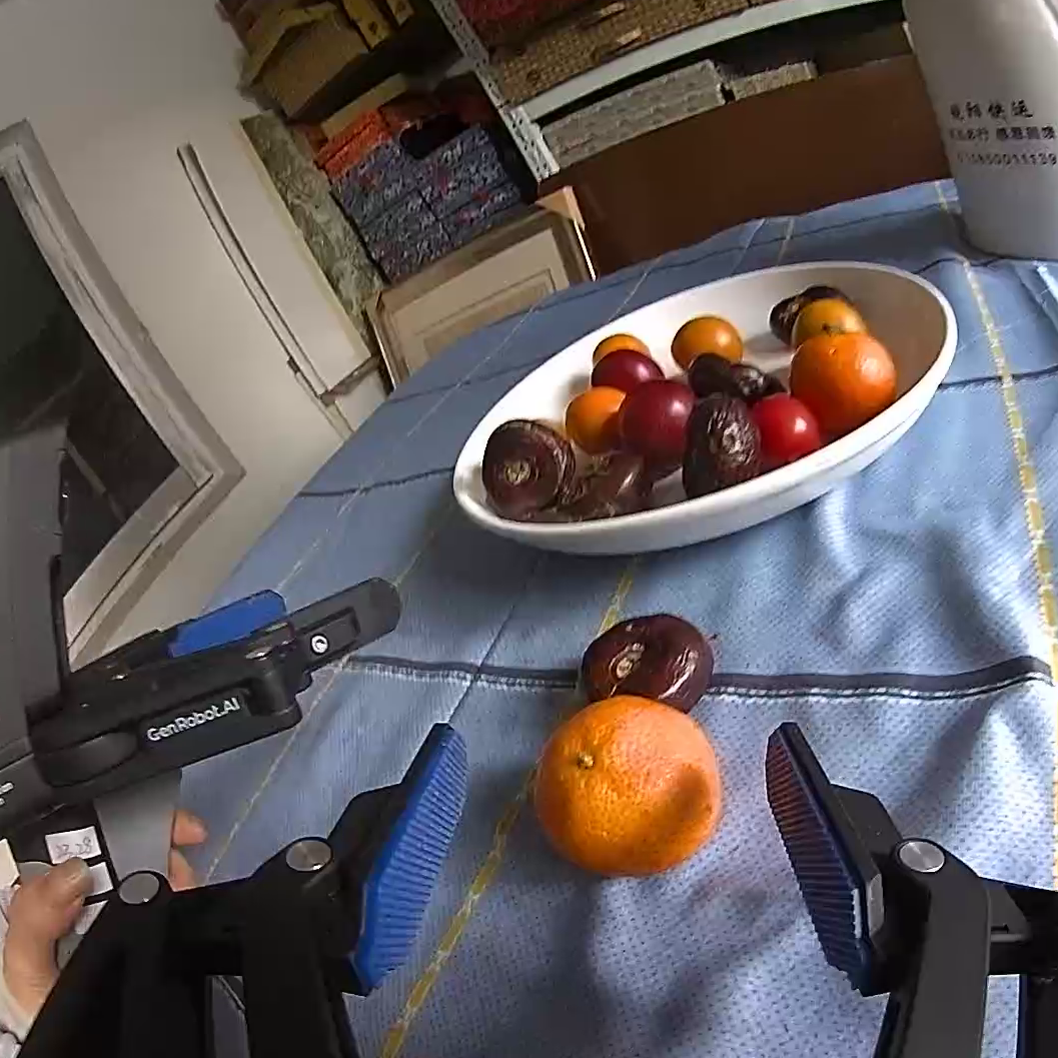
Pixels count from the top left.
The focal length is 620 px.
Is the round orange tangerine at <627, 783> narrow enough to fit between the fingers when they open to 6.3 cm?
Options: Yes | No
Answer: Yes
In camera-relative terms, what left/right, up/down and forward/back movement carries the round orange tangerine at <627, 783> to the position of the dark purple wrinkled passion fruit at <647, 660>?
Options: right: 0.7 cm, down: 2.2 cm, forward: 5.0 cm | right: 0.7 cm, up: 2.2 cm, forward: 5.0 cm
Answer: right: 0.7 cm, up: 2.2 cm, forward: 5.0 cm
